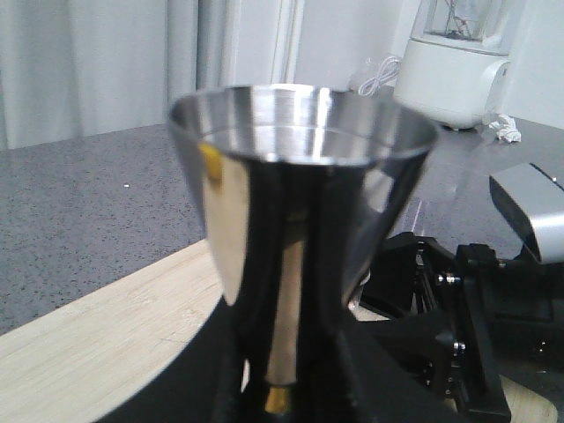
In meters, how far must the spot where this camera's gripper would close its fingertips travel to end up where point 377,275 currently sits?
0.199

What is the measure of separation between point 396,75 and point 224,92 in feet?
3.451

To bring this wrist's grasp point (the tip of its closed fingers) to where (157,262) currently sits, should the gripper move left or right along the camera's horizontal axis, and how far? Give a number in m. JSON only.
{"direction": "left", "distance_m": 0.098}

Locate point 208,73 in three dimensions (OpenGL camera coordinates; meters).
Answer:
(-0.130, 0.210, -0.763)

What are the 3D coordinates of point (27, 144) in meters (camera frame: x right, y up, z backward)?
(-0.320, 0.061, -0.550)

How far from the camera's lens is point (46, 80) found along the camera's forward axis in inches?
21.45

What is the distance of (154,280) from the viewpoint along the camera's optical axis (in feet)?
1.055

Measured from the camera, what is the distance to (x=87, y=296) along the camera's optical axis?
0.297 metres

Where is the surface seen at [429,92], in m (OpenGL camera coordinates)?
(0.307, 0.210, -0.913)

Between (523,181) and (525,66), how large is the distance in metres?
1.063

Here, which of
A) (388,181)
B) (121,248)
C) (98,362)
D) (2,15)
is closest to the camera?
(388,181)

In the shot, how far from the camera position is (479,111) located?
902 mm

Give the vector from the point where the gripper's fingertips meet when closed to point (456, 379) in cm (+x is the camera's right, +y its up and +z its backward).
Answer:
(8.6, -5.8, -9.8)

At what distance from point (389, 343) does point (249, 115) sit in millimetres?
162

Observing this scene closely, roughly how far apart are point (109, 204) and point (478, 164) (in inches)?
23.52

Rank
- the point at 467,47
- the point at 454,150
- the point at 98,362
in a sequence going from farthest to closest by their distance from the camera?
1. the point at 467,47
2. the point at 454,150
3. the point at 98,362

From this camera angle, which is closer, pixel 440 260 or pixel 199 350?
pixel 199 350

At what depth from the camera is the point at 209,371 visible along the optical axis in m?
0.067

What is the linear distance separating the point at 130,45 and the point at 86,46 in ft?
0.195

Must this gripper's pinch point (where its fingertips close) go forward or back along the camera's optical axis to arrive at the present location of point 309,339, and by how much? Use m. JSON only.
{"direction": "back", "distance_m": 0.039}

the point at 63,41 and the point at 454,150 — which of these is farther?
the point at 454,150

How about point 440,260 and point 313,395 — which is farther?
point 440,260

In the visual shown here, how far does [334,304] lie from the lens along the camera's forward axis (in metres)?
0.075

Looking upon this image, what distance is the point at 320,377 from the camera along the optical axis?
7.3cm

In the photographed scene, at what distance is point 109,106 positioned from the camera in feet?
2.089

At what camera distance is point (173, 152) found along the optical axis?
0.600 metres

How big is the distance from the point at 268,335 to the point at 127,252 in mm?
328
